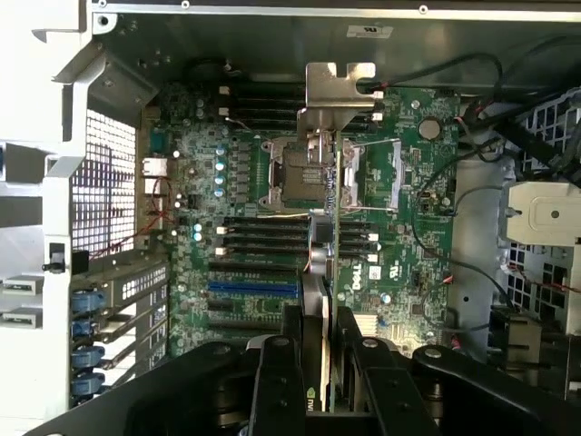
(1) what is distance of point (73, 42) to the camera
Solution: around 8.4 inches
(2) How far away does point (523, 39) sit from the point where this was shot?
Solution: around 9.2 inches
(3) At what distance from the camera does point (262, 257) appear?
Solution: around 14.3 inches
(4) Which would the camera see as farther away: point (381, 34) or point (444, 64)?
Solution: point (444, 64)
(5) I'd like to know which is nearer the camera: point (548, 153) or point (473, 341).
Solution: point (548, 153)
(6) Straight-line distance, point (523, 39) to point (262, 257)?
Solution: around 10.7 inches
